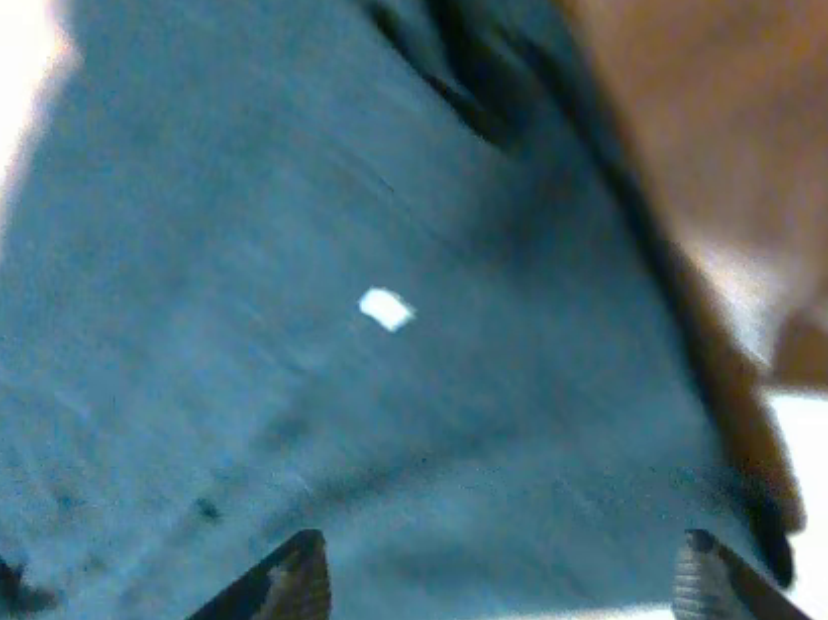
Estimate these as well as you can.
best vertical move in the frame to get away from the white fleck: down
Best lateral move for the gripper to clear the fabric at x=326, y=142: right.
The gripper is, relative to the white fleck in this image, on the right.
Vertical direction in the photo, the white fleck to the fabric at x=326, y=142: up.
